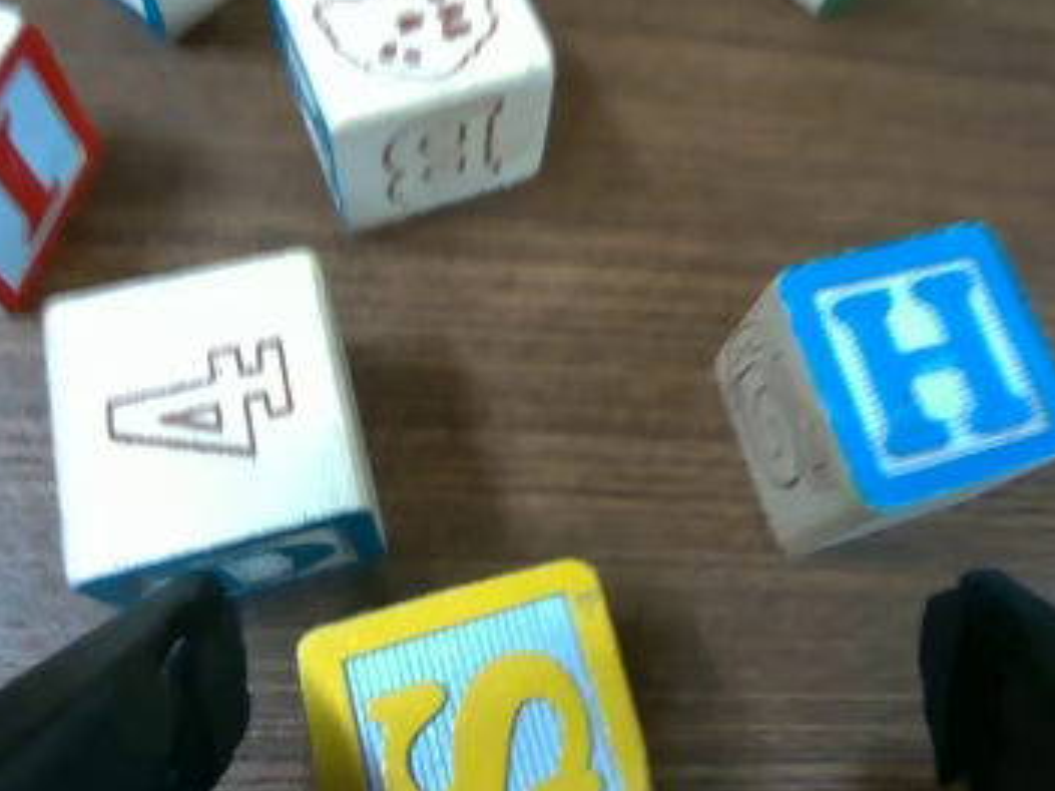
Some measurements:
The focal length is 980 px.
Looking at the picture, what's the actual width of the blue-marked cube at column 894, row 392? (in metres)
roughly 0.041 metres

Tell me the distance from the viewpoint to the white cube at column 413, row 40. (in metres)
roughly 0.123 metres

What's the depth of the yellow-marked cube at column 467, row 696 in this frame? (in metres)
roughly 0.091 metres

